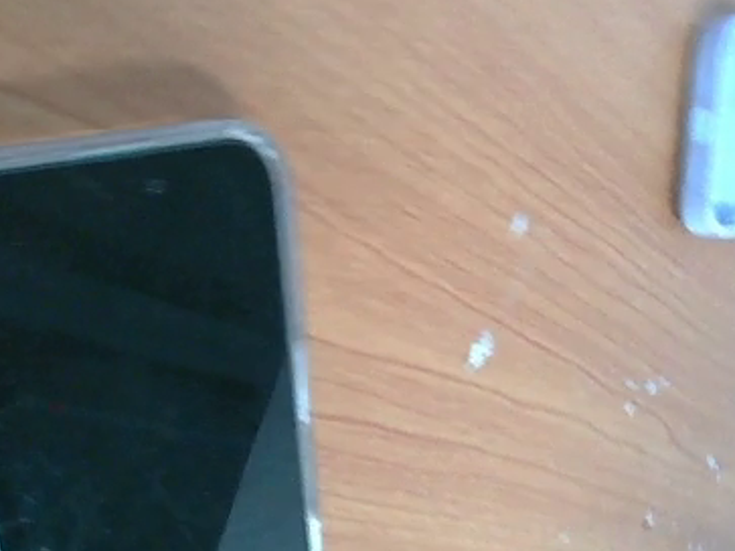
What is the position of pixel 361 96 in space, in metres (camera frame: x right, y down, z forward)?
(-0.002, -0.041, 0.191)

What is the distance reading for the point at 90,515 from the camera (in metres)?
0.14

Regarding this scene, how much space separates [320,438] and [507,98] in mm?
108

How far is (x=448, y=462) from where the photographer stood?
231 millimetres

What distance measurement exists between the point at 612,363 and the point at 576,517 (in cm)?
5.7

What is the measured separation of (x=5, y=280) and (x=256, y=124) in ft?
0.22

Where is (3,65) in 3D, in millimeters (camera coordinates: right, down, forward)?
(-61, -35, 130)

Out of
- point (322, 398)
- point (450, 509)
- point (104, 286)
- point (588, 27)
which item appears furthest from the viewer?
point (588, 27)

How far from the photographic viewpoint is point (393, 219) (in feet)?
0.67

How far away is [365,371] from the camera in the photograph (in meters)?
0.20

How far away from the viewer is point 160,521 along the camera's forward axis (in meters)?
0.15

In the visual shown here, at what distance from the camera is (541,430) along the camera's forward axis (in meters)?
0.27

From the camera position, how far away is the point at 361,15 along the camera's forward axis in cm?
18.8

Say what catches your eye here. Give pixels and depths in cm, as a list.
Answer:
- cased phone [114,479]: 14.0 cm

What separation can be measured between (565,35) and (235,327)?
0.15 metres

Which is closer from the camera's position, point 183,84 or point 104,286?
point 104,286

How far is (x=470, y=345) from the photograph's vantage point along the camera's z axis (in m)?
0.23
